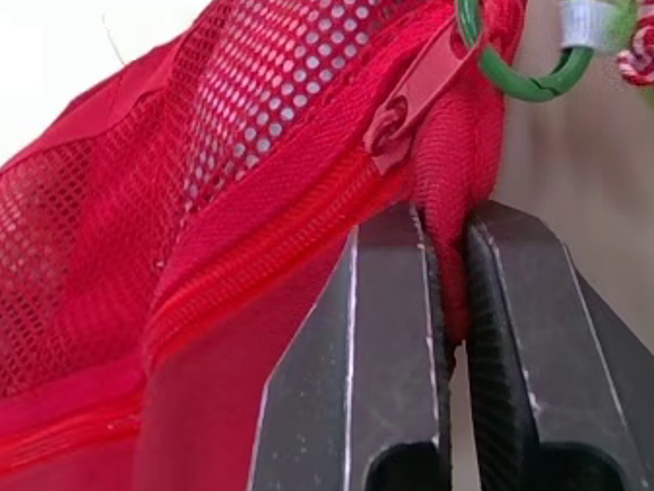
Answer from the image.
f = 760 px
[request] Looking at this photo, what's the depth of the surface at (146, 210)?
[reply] 185mm
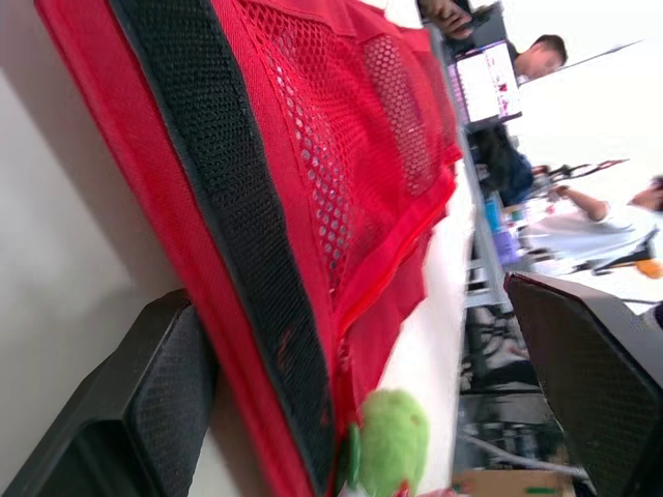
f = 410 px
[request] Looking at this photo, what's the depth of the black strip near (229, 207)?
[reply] 81mm
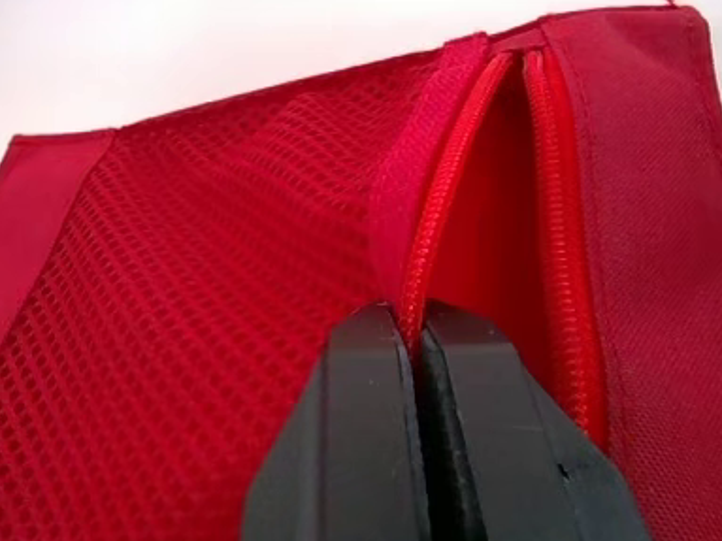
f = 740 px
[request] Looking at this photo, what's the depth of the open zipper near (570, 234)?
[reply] 108mm
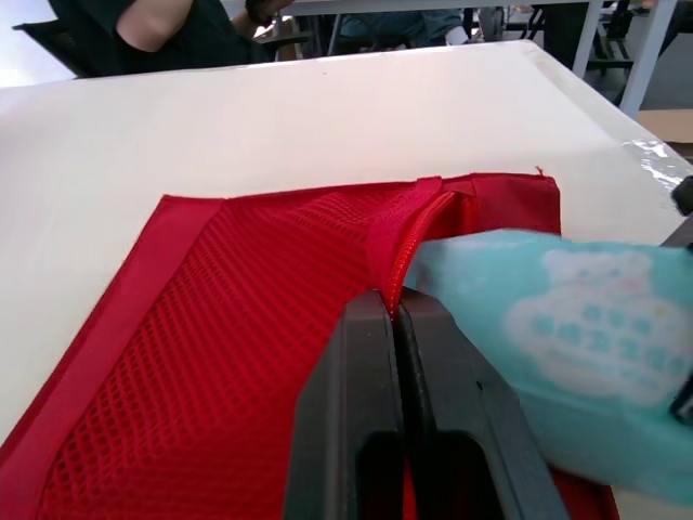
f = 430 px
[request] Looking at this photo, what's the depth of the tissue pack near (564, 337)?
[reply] 86mm
